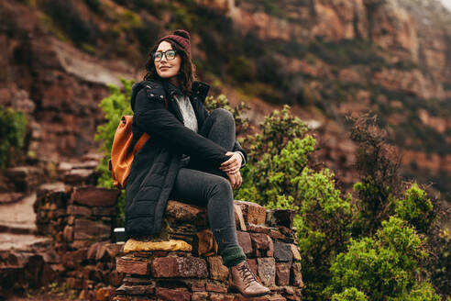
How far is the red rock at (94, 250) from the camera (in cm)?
761.3
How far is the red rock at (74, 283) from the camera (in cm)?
800.8
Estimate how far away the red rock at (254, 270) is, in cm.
392.4
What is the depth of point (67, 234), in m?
8.27
